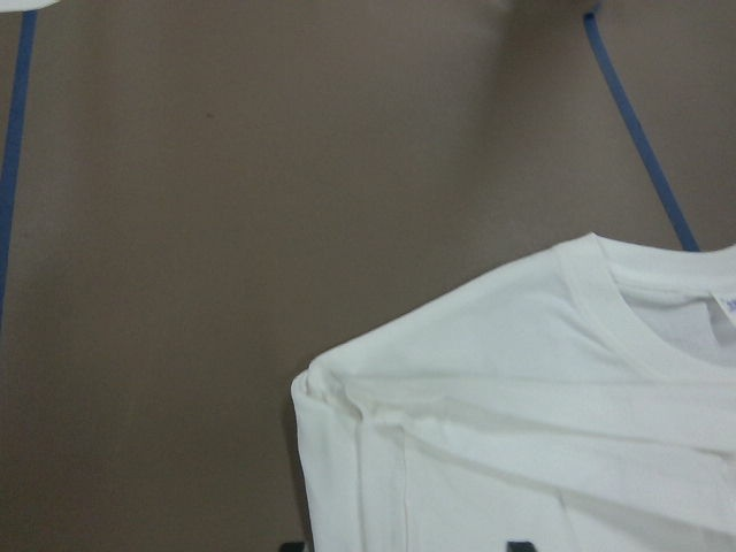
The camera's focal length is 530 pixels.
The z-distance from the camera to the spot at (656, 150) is 14 in.
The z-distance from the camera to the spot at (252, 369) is 11 in.
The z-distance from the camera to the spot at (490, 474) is 10 in.
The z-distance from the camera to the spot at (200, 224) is 12 in.
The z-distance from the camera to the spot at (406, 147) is 14 in.
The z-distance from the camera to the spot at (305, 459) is 10 in.
